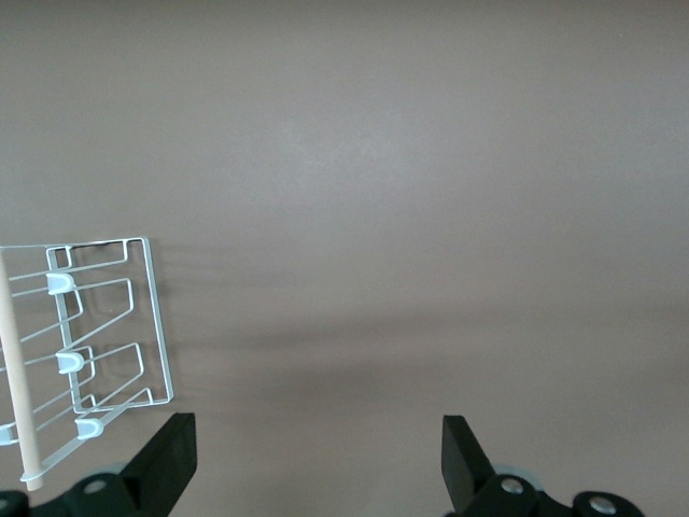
<question>the depth at the spot at <364, 264>? Report lengths in centimetres. No need to be exact. Leave out the unit.</question>
<answer>55</answer>
<question>Where in the image do you see a dowel, and how far from the camera (in centimetres)?</question>
<answer><16, 366>, 39 cm</answer>
